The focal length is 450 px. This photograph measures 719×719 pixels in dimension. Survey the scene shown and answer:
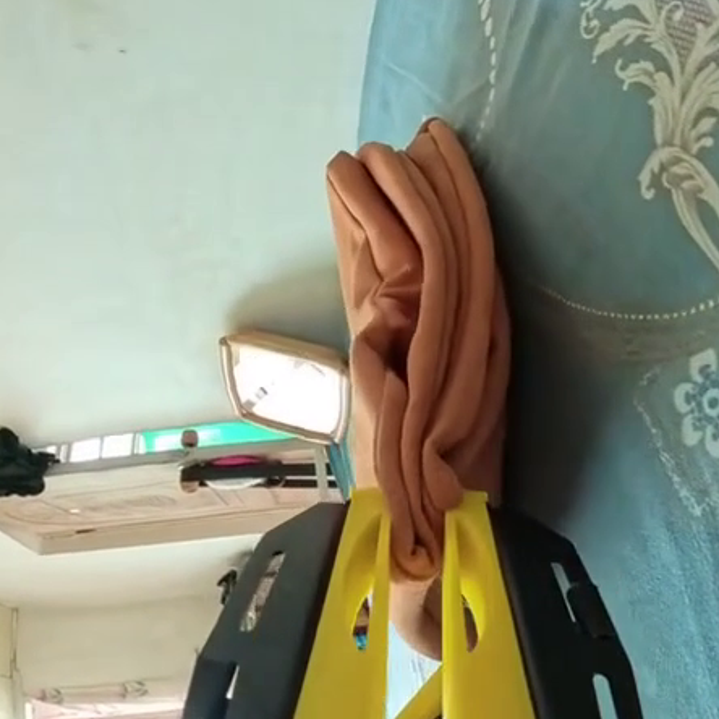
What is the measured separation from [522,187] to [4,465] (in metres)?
1.685

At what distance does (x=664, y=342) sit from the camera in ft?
0.501

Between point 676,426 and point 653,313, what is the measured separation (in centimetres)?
4.7

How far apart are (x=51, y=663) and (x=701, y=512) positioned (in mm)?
4047

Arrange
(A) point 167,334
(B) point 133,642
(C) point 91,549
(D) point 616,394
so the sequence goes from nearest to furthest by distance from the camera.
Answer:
(D) point 616,394 < (A) point 167,334 < (C) point 91,549 < (B) point 133,642

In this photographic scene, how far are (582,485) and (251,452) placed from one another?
137.6 centimetres

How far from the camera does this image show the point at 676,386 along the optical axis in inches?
5.71

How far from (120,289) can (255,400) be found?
0.497 metres

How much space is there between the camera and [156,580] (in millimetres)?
2600

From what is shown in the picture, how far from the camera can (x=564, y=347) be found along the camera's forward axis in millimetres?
225

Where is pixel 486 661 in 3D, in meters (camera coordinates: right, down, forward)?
(0.021, 0.049, 0.061)

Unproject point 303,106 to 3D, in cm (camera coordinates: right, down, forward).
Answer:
(-10.5, -45.8, 77.9)

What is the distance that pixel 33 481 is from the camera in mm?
1305

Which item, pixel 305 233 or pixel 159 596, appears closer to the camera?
pixel 305 233

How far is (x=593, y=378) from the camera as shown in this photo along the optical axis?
198mm

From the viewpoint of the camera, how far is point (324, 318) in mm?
1185

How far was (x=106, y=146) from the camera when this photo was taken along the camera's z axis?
76.0 cm

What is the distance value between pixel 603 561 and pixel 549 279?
151mm

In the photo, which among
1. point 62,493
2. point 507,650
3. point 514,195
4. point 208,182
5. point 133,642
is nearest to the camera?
point 507,650

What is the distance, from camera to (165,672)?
2.541m

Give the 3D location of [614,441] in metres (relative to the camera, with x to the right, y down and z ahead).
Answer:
(0.113, 0.031, 0.179)

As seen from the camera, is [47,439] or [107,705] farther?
[107,705]

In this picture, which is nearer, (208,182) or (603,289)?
(603,289)
